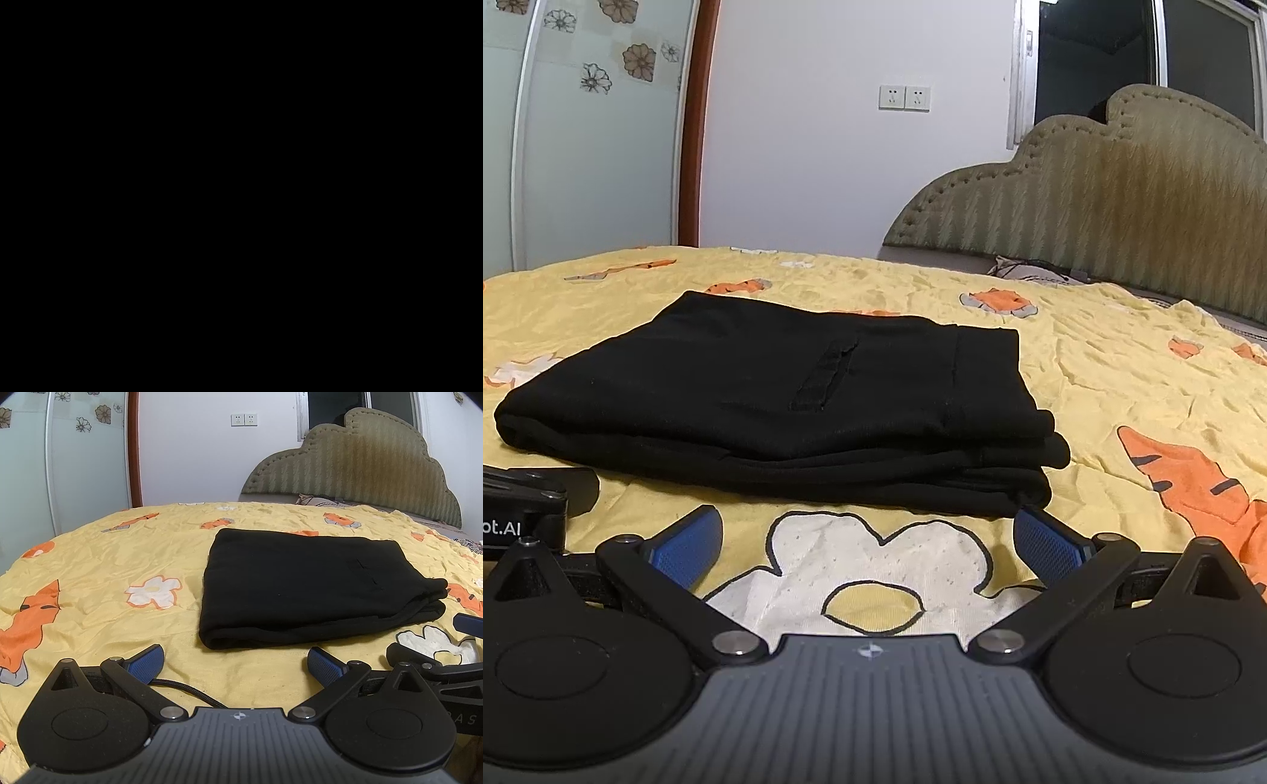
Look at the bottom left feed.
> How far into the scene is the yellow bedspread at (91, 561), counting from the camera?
About 31.0 cm from the camera.
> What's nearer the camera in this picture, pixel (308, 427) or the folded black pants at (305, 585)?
Looks like the folded black pants at (305, 585).
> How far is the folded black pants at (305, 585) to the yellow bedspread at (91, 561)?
Approximately 32.7 cm.
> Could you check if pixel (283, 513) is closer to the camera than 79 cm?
Yes.
